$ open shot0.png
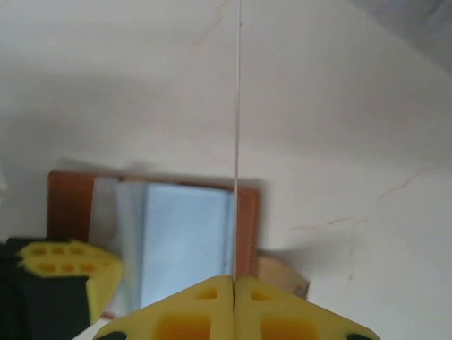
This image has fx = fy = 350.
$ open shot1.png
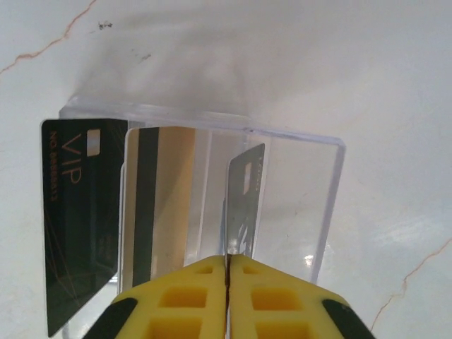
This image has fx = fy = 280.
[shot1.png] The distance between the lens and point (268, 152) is 0.154 meters.
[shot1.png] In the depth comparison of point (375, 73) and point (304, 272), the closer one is point (375, 73).
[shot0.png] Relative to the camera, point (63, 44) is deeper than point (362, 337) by 0.216 meters.
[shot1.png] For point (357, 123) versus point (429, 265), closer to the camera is point (357, 123).
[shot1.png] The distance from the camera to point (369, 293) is 0.181 meters.
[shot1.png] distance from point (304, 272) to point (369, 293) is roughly 0.048 meters
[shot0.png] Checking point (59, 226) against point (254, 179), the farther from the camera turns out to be point (59, 226).
